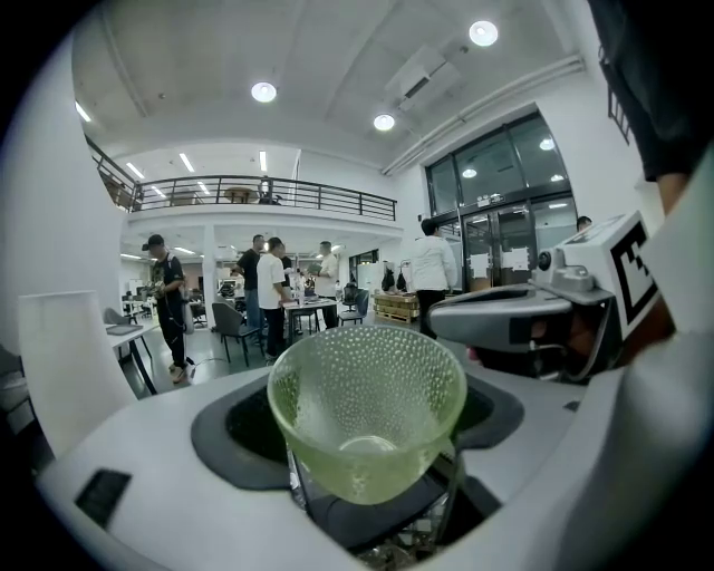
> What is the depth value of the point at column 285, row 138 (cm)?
approx. 347.5 centimetres
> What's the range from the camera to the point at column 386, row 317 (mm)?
approx. 4158 millimetres
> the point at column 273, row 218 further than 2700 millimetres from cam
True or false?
true
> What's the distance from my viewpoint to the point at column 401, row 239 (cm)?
approx. 530.7 centimetres
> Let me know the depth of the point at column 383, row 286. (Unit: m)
approx. 5.435 metres
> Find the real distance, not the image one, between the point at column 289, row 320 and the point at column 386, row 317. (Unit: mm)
approx. 2861 millimetres
